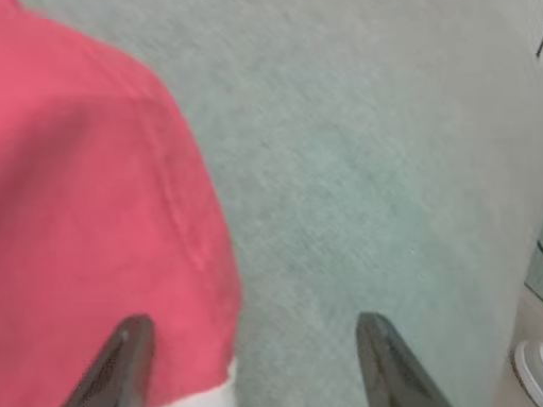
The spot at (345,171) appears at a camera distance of 20.2 centimeters.
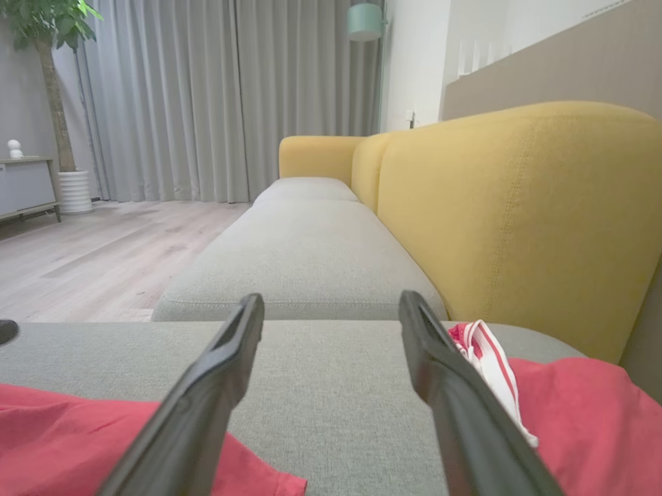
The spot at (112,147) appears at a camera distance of 362.1 centimeters.
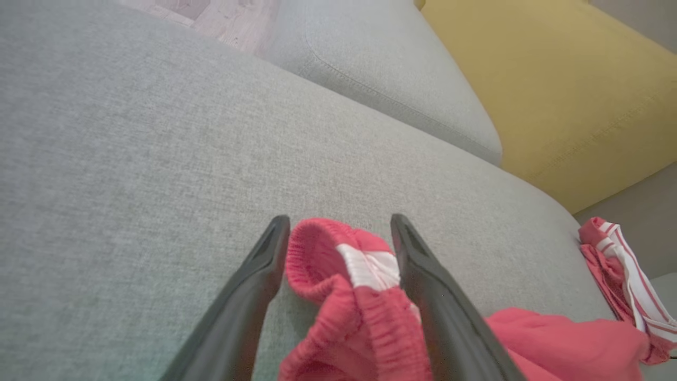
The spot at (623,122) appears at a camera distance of 50.0 centimeters.
